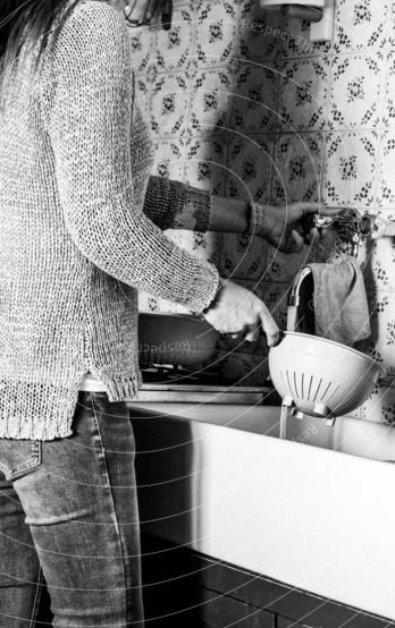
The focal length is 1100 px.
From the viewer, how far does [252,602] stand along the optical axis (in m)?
1.07

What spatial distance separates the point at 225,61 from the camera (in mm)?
1612

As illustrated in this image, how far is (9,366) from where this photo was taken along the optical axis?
950 mm

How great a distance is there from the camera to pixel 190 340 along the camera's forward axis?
1.48m

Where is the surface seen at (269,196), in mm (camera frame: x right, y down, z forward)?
(103, -167, 1557)

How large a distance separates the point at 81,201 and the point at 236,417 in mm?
591

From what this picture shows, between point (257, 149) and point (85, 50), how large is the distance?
27.3 inches

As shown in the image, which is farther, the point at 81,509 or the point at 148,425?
the point at 148,425

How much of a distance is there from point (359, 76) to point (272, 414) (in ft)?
1.50

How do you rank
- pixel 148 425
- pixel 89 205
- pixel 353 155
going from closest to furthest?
pixel 89 205, pixel 148 425, pixel 353 155

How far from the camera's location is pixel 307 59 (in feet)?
4.88

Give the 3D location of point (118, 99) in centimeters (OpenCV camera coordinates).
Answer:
(-7, -18, 91)

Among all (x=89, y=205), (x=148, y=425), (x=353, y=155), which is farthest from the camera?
(x=353, y=155)

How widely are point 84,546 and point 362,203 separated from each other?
0.65 m

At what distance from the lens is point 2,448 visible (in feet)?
3.17

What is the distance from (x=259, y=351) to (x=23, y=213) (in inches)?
27.3

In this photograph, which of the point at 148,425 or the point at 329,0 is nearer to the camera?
the point at 148,425

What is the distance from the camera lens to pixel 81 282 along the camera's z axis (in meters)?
0.96

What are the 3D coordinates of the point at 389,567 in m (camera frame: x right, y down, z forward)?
(0.16, 0.21, 0.93)

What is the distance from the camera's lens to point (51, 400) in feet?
3.09

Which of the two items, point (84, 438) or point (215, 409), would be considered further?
point (215, 409)

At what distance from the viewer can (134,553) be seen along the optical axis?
98 centimetres

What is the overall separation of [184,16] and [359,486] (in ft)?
3.13
